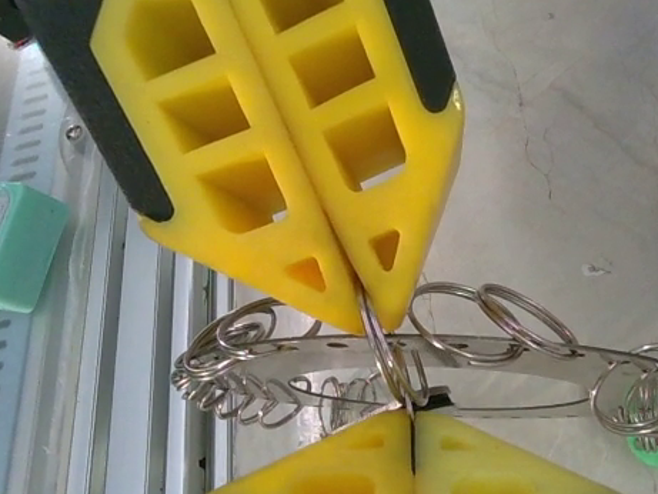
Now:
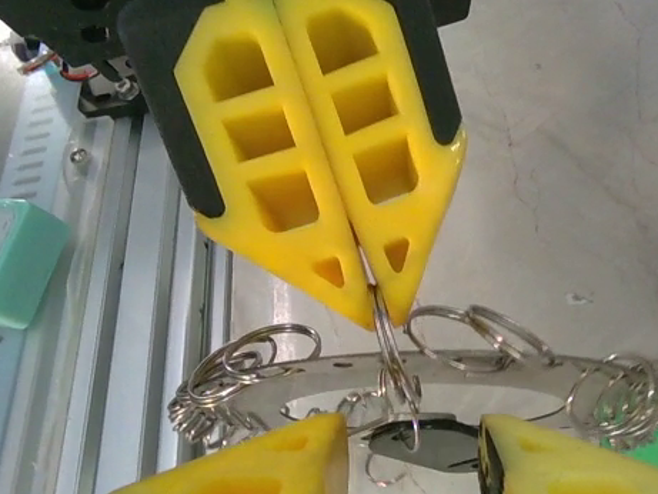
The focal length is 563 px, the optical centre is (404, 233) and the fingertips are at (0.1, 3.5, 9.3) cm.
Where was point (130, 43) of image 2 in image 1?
[31, 13]
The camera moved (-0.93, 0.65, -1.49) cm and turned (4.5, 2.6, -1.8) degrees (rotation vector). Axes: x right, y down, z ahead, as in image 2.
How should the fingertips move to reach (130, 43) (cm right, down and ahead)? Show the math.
In image 1: (31, 13)
Lens distortion: small
Without the rotation = (31, 13) rotated by (-4.5, -2.6, 1.8) degrees = (11, 45)
Shift in x = 11 - 130 = -119 px
Pixels from centre = 11 - 404 = -393 px
Depth = (focal length · move right - pixels from centre · move ahead) / shift = (563 · (-0.93) - (-393) · (-1.49)) / (-119) = (-523.59 - 585.57) / (-119) = -1109.16 / (-119) = 9.3 cm
Right of the camera = (x - centre x) · depth / focal length = (130 - 404) · 9.3 / 563 = -4.5 cm
Down from the camera = (y - centre y) · depth / focal length = (43 - 233) · 9.3 / 563 = -3.1 cm
Offset = (right, down, depth) - fingertips = (-4.5, -3.1, 9.3) - (0.1, 3.5, 9.3) = (-4.6, -6.6, 0.0) cm
Is that point where the fingertips would close? no
